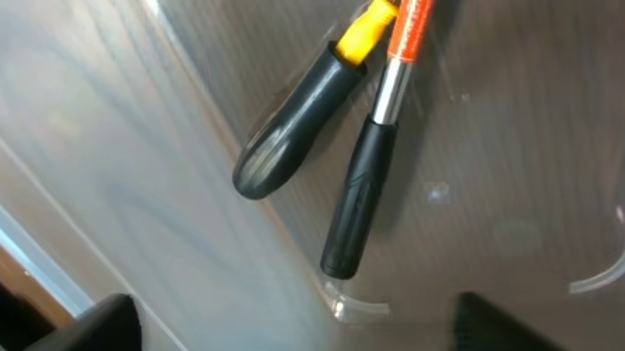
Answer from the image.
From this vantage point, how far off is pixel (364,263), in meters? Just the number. 0.243
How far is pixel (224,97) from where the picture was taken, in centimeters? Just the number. 19.5
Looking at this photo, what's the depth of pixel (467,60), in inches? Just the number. 6.6
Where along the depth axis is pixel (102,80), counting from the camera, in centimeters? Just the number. 19.9
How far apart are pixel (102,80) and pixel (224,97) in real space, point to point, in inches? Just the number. 2.3
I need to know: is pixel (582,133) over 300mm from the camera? no
